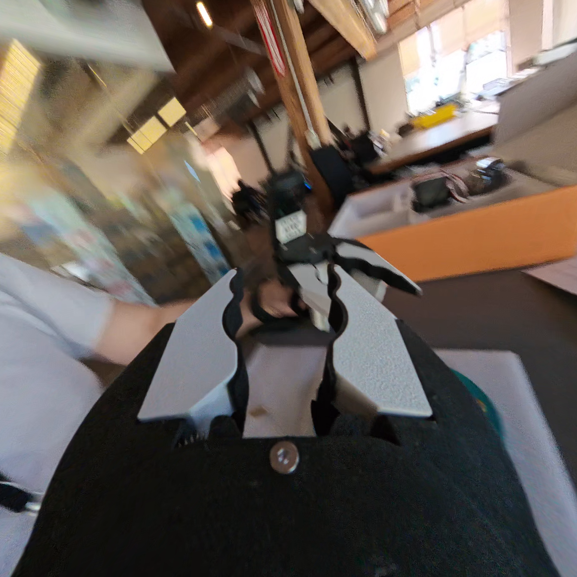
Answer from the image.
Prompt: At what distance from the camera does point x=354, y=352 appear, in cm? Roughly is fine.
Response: 8

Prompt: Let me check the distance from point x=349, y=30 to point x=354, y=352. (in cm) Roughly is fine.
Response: 662

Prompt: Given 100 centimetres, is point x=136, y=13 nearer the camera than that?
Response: No

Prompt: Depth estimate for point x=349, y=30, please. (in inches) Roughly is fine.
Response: 177

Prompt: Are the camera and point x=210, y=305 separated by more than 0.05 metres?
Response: Yes

